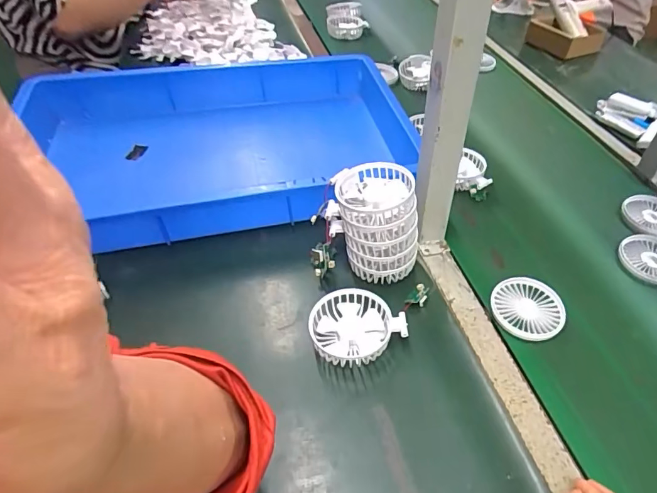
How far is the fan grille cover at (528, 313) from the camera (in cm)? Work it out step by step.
Edges: (490, 309), (565, 309)
Physical size ≈ 9.3 cm
Size in pixels = 565 − 490 = 75 px
Focal length ≈ 450 px
Depth = focal length × physical size ÷ size in pixels = 450 × 9.3 ÷ 75 = 55.8 cm
